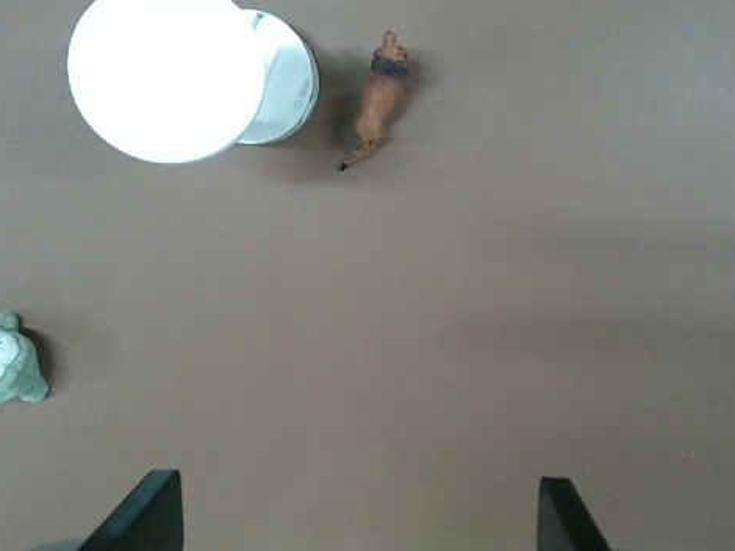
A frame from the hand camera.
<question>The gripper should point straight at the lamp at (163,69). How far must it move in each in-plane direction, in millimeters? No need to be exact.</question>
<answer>132 to the left and 172 up</answer>
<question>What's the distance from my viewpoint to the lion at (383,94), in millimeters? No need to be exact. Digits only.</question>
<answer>525</answer>
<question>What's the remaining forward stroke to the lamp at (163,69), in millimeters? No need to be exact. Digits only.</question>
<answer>216</answer>
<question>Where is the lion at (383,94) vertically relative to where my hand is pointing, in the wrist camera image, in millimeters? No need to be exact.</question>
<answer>192 up</answer>
